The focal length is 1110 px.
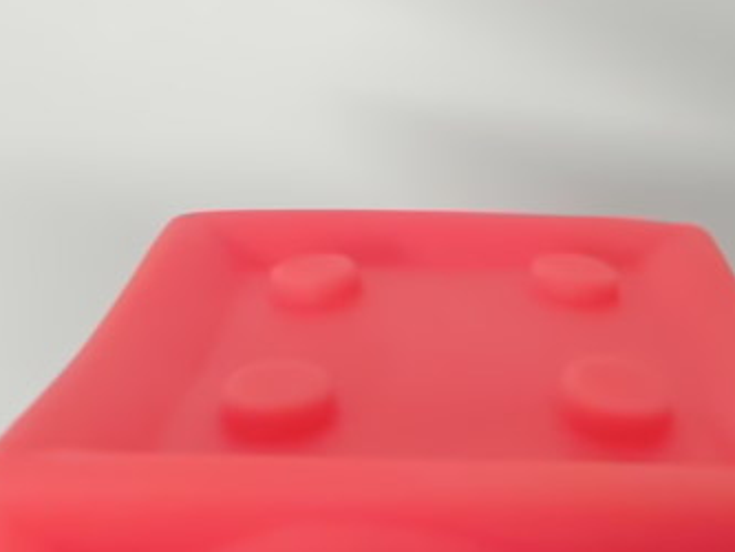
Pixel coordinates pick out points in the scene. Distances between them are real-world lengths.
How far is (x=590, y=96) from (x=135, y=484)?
132 mm

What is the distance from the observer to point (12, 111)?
0.192 metres

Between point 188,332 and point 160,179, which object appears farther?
point 160,179

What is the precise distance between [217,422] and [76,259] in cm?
13.2

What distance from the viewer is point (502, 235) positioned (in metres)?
0.103

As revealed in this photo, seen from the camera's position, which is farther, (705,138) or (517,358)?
(705,138)

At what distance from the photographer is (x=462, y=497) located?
6.8 cm

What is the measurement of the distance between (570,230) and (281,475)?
1.80 inches

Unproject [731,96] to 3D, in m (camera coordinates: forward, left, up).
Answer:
(0.182, -0.061, 0.030)

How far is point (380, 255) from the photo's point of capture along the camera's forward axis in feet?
0.334

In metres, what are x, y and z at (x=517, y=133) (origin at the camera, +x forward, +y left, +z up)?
(0.186, -0.025, 0.024)

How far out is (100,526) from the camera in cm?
7.0

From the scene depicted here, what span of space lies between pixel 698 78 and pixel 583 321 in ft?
0.343

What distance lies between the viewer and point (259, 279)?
0.323 feet

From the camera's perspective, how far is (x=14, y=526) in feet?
0.231

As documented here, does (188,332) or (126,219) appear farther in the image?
(126,219)

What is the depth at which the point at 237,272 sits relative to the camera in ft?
0.328

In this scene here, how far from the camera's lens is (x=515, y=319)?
9.1 centimetres

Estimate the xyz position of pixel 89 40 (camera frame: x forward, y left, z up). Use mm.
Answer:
(187, 46, 39)

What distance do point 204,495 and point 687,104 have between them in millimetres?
137

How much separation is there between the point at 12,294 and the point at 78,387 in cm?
13.2
